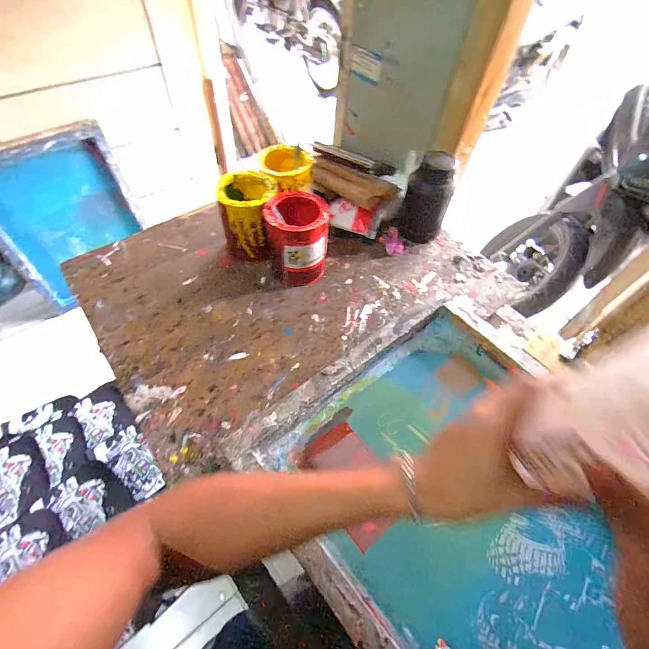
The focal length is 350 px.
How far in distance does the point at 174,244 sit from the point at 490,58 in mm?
666

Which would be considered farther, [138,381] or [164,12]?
[164,12]

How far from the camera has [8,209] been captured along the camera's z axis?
1.10m

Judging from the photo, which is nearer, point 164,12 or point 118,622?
point 118,622

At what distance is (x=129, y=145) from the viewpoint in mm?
1245

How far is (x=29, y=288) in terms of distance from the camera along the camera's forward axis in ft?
4.28

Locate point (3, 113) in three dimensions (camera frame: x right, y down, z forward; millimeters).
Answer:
(-976, -643, 1056)

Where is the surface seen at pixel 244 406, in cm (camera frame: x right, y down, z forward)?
(-12.2, 12.5, 53.1)

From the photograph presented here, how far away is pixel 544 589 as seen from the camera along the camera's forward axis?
1.365 feet

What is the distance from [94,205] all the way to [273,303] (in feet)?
3.58

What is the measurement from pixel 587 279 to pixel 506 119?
144.6 centimetres

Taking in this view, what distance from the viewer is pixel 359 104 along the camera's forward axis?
80.5 cm

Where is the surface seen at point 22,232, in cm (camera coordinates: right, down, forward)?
(-101.7, -30.9, 116.7)

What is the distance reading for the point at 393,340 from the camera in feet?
1.86

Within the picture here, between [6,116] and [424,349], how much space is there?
55.75 inches

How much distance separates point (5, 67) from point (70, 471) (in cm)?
120.2

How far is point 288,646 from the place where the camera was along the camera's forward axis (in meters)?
0.42

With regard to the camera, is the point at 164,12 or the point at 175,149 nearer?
the point at 164,12

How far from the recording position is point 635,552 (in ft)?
0.61

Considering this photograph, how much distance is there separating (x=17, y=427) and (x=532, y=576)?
143.0cm

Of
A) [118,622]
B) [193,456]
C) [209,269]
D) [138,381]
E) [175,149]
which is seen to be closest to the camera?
[118,622]

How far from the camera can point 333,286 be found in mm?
676

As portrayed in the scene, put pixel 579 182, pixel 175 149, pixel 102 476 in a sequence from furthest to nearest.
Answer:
pixel 175 149
pixel 579 182
pixel 102 476
